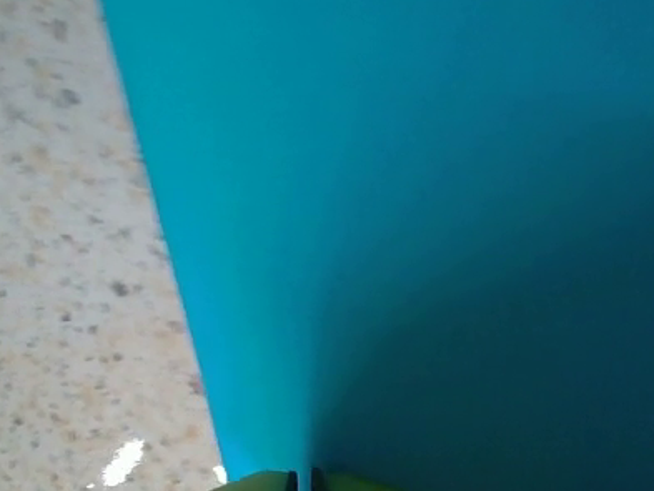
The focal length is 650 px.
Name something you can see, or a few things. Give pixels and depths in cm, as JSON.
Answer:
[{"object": "paper", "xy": [510, 188], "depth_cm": 7.3}]

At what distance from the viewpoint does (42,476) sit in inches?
6.58

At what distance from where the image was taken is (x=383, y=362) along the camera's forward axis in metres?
0.089

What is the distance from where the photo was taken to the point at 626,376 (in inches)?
2.76

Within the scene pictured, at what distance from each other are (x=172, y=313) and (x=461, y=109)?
6.7 centimetres

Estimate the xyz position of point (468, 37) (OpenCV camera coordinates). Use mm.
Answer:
(15, -23, 72)

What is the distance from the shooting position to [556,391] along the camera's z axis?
0.075 meters

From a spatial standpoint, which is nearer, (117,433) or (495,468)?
(495,468)

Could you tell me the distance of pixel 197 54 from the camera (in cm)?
9.6

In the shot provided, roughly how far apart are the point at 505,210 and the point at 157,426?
88mm

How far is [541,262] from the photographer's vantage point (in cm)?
7.3

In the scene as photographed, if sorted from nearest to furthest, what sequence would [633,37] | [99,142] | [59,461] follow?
[633,37]
[99,142]
[59,461]

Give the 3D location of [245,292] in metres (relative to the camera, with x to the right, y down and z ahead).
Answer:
(-0.013, 0.007, 0.103)

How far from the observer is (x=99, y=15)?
10.7 cm

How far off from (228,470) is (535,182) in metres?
0.079

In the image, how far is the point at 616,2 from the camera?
6.3 centimetres

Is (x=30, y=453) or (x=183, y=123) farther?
(x=30, y=453)
